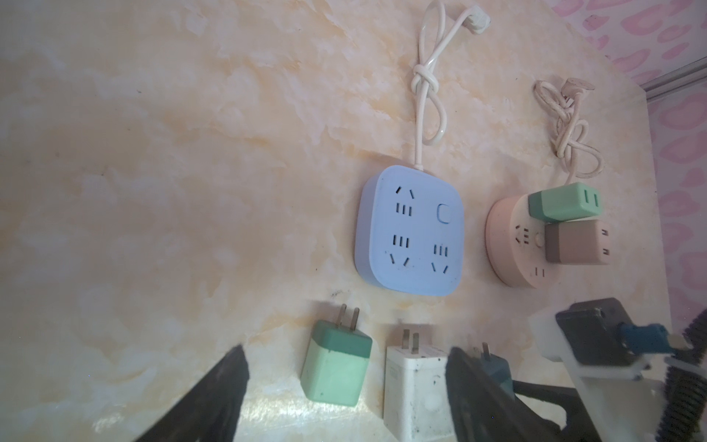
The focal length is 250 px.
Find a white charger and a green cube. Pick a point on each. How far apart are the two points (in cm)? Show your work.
White charger: pixel (416, 402), depth ≈ 18.6 cm
Green cube: pixel (573, 201), depth ≈ 23.7 cm
Gap in the image plane ≈ 22.1 cm
Depth gap = 23.7 − 18.6 = 5.1 cm
Distance = √(gap in the image plane² + depth gap²) = √(22.1² + 5.1²) = 22.7 cm
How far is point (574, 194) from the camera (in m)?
0.24
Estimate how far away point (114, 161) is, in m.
0.16
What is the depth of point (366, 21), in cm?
25.2
